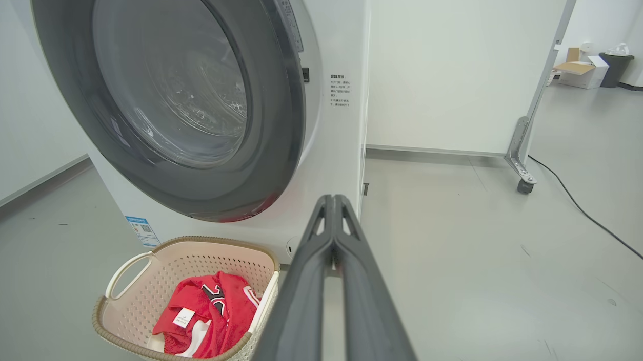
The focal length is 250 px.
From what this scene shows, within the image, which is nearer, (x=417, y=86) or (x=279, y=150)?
(x=279, y=150)

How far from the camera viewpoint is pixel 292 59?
0.260m

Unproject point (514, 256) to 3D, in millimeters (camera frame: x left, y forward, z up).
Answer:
(-499, 640, -199)

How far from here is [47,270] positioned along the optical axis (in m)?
0.649

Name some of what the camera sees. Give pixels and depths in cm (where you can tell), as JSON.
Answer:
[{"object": "bin", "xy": [615, 69]}, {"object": "basket", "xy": [200, 256], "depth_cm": 54.4}]

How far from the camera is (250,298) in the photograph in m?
0.464

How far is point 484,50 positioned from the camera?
2.586 feet

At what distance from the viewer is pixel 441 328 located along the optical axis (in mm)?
495

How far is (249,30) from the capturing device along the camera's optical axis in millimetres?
267

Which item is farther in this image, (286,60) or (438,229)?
(438,229)

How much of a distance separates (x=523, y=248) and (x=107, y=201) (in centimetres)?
133.9

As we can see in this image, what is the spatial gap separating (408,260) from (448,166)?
0.549 m

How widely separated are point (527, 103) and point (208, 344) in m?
1.128

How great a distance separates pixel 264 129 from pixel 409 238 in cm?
54.4

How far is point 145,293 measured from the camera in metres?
0.475

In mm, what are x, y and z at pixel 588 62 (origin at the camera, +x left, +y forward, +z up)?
(-2426, 2134, 1073)

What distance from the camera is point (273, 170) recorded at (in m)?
0.356

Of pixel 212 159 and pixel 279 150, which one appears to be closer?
pixel 279 150
